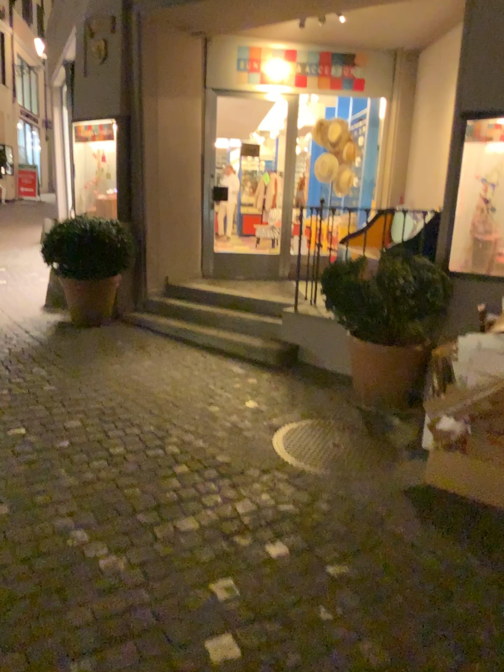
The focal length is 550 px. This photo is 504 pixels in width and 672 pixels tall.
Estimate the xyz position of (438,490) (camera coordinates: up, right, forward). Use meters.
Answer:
(-0.79, 0.91, 2.71)

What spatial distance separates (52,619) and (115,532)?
1.54 feet

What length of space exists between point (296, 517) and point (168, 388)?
1.67 meters

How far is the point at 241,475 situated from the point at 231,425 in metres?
0.61

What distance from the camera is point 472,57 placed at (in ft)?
10.9

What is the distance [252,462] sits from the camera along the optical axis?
2.91 m

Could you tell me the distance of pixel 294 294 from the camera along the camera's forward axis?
4.72 meters

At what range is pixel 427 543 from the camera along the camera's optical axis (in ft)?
7.60

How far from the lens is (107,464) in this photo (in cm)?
275

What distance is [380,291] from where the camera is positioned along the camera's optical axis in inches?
146

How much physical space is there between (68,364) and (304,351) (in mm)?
1837

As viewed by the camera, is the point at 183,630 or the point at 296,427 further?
the point at 296,427

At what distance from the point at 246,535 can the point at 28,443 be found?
132cm

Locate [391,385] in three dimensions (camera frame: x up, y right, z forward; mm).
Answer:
(-374, 916, 3625)

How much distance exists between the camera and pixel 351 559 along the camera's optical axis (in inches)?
86.3

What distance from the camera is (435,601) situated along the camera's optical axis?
1.99 meters

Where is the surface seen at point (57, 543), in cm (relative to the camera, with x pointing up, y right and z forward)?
(-82, -74, 213)

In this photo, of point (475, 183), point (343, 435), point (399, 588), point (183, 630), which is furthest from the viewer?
point (475, 183)

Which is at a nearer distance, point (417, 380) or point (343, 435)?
point (343, 435)

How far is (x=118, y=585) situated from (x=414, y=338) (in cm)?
244

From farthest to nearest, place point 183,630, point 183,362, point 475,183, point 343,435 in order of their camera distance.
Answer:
point 183,362 → point 475,183 → point 343,435 → point 183,630

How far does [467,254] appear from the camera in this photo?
3.64 meters
